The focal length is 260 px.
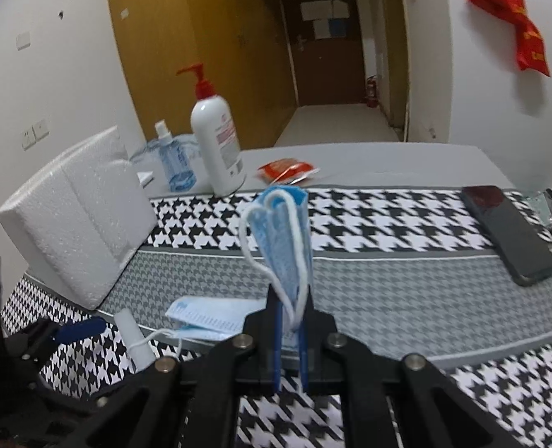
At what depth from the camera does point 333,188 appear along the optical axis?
342 millimetres

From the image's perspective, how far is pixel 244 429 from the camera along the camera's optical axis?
0.135 metres

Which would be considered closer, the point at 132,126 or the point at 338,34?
the point at 132,126

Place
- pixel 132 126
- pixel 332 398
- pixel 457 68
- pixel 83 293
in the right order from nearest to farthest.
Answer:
pixel 332 398, pixel 83 293, pixel 457 68, pixel 132 126

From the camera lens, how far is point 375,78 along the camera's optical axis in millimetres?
2941

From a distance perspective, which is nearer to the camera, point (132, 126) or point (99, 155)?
point (99, 155)

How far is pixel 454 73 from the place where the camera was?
791mm

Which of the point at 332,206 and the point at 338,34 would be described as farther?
the point at 338,34

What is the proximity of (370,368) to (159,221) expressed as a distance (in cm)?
37.5

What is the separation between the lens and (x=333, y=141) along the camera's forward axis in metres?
2.345

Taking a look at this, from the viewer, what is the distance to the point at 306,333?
83 mm

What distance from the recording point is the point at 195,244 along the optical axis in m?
0.306

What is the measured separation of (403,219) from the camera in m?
0.268

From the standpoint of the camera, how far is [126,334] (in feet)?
0.662

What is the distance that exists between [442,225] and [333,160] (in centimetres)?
21.6

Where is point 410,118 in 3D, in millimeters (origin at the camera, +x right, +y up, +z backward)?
(1054, 845, -1678)

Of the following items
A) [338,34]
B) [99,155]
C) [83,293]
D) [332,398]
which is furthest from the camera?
[338,34]

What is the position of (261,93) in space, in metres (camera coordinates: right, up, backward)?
(-0.147, 1.191, -2.096)

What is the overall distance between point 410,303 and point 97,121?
163.0cm

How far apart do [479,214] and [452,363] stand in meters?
0.187

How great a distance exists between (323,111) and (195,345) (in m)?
3.541

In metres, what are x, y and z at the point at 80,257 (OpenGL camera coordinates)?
(-0.222, -0.037, -0.222)

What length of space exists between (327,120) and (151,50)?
2267 mm
